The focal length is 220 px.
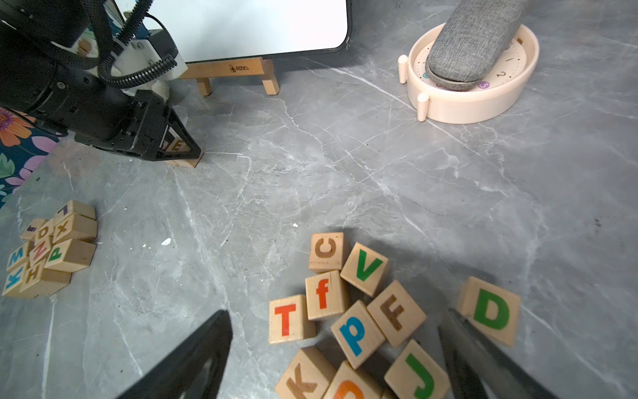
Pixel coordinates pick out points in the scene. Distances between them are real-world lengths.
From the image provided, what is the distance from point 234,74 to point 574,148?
1.366ft

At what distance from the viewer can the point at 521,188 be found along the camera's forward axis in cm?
20.2

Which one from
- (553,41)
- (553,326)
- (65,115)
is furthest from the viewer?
(553,41)

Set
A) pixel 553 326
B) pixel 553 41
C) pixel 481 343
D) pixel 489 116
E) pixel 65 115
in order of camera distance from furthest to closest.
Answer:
1. pixel 553 41
2. pixel 489 116
3. pixel 65 115
4. pixel 553 326
5. pixel 481 343

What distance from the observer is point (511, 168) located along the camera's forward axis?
212 mm

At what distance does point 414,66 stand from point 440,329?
10.13 inches

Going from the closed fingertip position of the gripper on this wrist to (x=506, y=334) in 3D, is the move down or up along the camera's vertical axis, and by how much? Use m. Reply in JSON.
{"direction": "down", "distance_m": 0.031}

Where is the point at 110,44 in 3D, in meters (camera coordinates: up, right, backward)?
(0.124, -0.192, -0.197)

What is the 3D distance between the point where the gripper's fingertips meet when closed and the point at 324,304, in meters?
0.08

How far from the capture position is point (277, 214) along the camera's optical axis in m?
0.26

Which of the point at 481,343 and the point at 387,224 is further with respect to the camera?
the point at 387,224

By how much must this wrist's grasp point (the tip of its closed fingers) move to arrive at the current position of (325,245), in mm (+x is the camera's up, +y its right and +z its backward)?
(10, -2, -100)

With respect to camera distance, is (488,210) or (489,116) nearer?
(488,210)

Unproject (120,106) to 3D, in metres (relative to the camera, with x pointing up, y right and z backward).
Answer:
(0.083, -0.210, -0.225)

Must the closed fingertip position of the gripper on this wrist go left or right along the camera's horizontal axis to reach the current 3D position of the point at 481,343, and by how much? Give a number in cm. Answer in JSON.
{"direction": "right", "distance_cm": 5.0}

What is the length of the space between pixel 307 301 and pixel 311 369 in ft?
0.14

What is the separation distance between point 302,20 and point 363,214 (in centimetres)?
23.7

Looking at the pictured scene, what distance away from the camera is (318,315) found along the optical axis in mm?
172

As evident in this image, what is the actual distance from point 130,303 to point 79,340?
0.07 meters

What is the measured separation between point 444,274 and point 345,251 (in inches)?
3.32

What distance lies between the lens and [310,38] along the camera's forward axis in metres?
0.29

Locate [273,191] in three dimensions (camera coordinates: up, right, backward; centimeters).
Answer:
(0.4, -6.7, -27.6)

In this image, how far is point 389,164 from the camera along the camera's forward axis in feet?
0.82

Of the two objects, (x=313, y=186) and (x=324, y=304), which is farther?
(x=313, y=186)

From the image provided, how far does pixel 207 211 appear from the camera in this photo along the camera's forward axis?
29.1 cm

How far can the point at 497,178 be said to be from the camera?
211 mm

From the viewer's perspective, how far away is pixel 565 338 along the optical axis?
15.2 cm
